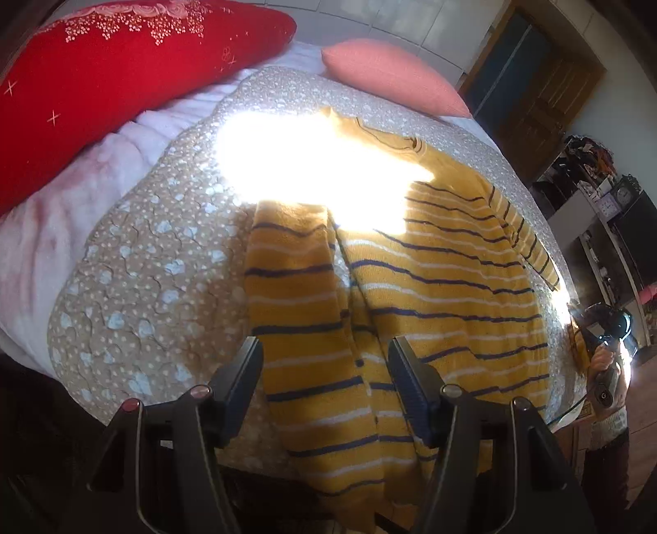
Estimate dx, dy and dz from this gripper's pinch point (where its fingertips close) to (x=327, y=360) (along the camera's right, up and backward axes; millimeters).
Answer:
(1, -21, -28)

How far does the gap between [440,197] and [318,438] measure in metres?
0.324

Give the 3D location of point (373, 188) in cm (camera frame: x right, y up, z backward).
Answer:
(5.6, 10.3, -28.5)

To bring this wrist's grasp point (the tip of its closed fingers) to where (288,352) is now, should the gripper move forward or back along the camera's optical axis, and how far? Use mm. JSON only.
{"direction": "forward", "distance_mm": 26}

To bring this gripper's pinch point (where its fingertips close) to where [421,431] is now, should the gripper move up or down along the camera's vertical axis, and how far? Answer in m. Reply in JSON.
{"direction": "down", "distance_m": 0.019}

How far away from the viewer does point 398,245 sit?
23.5 centimetres

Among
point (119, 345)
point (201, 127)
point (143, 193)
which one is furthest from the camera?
point (201, 127)

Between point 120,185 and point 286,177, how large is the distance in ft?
0.665

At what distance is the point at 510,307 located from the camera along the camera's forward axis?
25.2 centimetres

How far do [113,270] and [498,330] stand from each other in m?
0.377

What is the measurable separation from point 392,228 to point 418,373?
0.627 ft

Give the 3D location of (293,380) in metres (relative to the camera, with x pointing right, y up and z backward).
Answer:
(-0.021, -0.066, -0.148)

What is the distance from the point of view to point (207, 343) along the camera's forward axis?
0.154 m

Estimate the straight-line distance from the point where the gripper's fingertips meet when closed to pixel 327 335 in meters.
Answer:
0.037

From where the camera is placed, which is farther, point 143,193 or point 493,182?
point 493,182

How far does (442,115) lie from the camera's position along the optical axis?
53.9cm

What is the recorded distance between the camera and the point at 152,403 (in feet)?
0.386

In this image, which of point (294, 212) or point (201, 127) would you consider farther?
point (201, 127)

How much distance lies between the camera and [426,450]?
14.4cm

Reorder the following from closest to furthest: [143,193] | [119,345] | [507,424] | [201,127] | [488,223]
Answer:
[507,424]
[119,345]
[143,193]
[201,127]
[488,223]

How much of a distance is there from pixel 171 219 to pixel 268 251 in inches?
3.87

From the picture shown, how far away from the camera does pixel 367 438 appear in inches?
5.45

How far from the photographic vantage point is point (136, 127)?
0.242 metres

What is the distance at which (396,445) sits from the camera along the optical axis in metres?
0.148

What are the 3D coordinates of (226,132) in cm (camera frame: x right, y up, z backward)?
(-13.1, 18.8, -27.4)

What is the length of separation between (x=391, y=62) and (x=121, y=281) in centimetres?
66.6

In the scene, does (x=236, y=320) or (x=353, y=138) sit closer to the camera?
(x=236, y=320)
